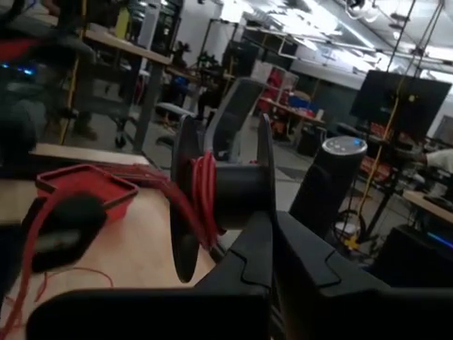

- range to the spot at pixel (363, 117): 246 centimeters
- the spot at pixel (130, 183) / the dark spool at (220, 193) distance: 45 centimeters
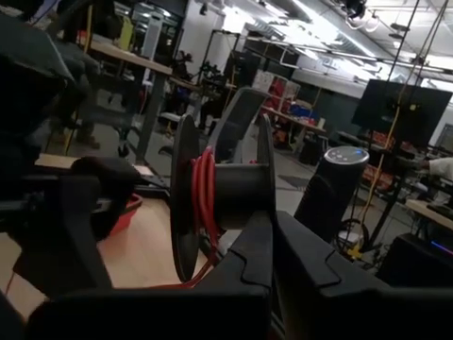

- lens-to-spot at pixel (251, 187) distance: 12 centimeters
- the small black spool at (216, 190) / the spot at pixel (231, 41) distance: 530 centimeters
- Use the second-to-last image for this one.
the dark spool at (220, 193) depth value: 12 centimeters
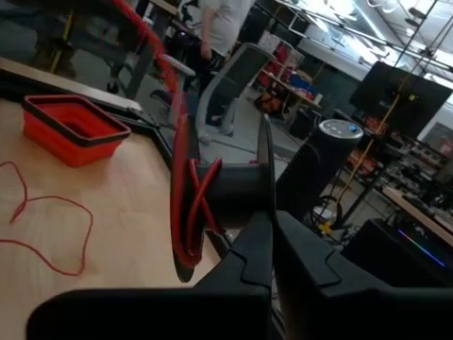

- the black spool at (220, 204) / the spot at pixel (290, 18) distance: 561 centimeters
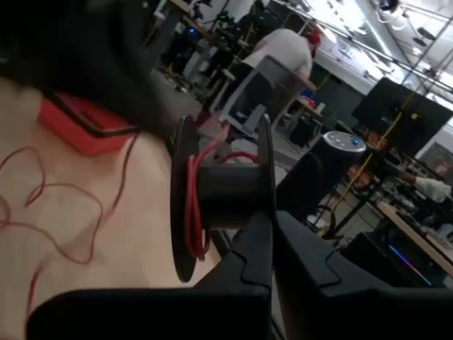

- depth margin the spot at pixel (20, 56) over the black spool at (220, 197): 2 centimeters
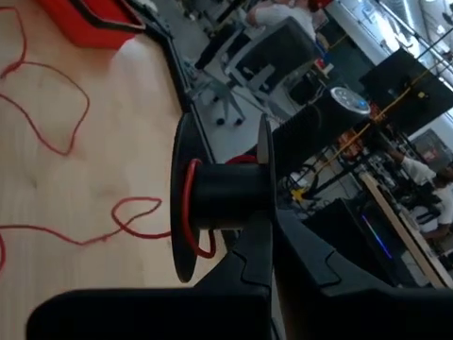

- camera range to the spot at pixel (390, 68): 229 centimeters
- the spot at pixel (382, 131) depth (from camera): 225 centimeters
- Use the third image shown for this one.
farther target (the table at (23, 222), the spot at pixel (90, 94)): the spot at pixel (90, 94)
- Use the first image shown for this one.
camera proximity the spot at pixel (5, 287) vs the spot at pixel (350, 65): the spot at pixel (5, 287)
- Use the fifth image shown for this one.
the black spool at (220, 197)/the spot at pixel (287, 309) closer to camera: the spot at pixel (287, 309)
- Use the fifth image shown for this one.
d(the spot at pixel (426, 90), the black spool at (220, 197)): 244 centimeters
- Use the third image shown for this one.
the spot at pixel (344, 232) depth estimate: 246 centimeters
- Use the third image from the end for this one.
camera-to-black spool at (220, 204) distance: 12 centimeters
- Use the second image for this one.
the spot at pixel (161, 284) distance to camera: 43 centimeters
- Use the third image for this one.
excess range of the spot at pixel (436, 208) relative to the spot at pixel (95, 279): 186 centimeters
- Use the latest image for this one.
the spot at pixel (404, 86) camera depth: 214 centimeters
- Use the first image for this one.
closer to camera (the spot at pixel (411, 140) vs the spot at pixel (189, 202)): the spot at pixel (189, 202)
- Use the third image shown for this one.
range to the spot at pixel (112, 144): 48 centimeters
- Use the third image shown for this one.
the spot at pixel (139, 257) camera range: 36 centimeters
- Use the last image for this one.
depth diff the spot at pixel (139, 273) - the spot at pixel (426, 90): -178 centimeters
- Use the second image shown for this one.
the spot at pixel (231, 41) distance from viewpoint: 498 centimeters
